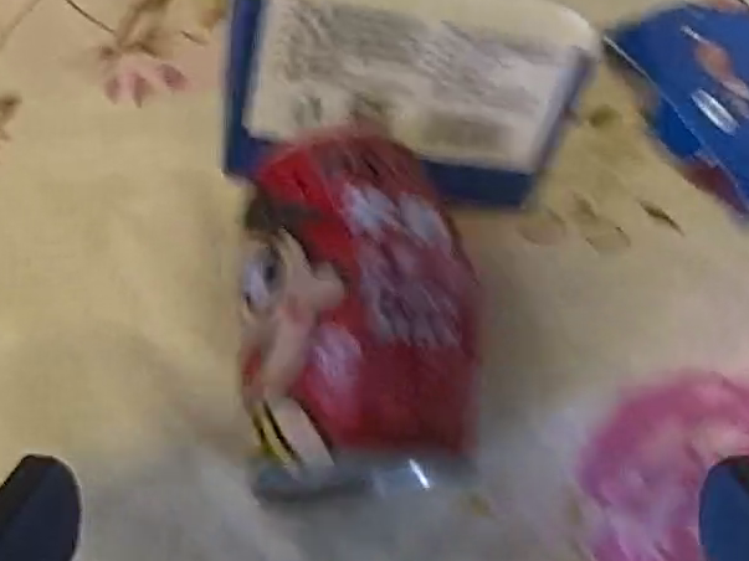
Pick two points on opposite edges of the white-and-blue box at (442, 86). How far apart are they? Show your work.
Actual size ≈ 9.0 cm
Edges: (227, 59), (574, 104)
Size in pixels = sqrt((574 - 227)^2 + (104 - 59)^2) = 350 px
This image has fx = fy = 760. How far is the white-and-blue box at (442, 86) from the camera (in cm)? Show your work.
Depth = focal length * actual size / size in pixels = 760 * 9.0 / 350 = 19.5 cm
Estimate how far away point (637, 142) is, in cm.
24.8
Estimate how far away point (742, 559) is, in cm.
9.4
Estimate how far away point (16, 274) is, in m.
0.201
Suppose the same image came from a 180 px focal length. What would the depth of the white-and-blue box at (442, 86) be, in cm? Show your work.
Depth = focal length * actual size / size in pixels = 180 * 9.0 / 350 = 4.6 cm
